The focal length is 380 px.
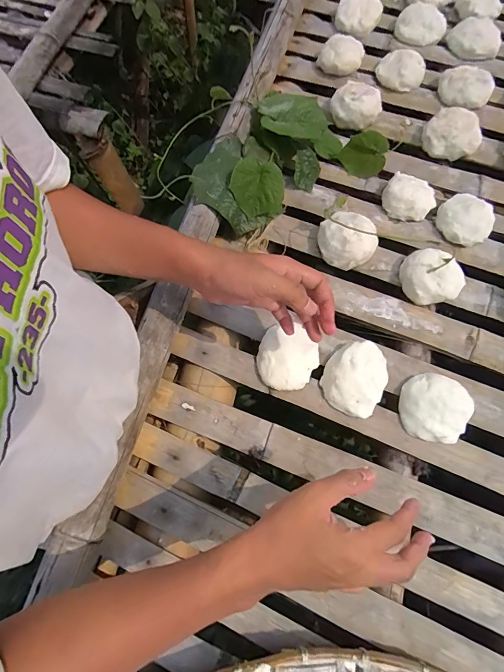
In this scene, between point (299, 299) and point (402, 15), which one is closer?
point (299, 299)

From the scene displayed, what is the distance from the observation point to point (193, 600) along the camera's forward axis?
293 millimetres

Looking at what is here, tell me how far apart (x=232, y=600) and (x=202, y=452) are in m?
0.203

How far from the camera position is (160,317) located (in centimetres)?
48.9

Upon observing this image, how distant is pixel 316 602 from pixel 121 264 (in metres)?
0.434

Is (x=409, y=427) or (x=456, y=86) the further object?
(x=456, y=86)

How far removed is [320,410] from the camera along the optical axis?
0.501 metres

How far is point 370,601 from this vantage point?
42.8cm

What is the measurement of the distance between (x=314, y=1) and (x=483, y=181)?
532 mm

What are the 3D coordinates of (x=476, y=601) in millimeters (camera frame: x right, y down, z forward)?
(252, 297, 425)

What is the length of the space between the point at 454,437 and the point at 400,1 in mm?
820

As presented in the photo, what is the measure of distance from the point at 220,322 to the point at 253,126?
12.41 inches

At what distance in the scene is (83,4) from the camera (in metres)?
0.922

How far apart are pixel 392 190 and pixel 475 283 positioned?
18.4 cm

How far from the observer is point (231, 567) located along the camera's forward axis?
0.992ft

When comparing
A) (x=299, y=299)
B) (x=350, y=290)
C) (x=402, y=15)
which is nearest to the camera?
(x=299, y=299)

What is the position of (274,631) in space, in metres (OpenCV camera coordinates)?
(0.025, 0.330, 0.423)

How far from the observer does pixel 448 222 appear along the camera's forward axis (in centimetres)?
55.9

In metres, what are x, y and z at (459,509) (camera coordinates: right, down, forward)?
(0.249, 0.208, 0.454)

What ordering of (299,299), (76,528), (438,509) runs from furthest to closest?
1. (438,509)
2. (76,528)
3. (299,299)

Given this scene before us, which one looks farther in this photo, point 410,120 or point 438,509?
point 410,120

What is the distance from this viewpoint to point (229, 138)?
579 millimetres

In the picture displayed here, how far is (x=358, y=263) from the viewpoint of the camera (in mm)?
536
